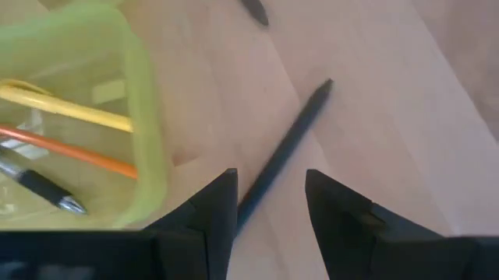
Quick sanity check: is the black pen near (x=26, y=177) closer than 90 mm to the end effector tips?
A. No B. Yes
Answer: A.
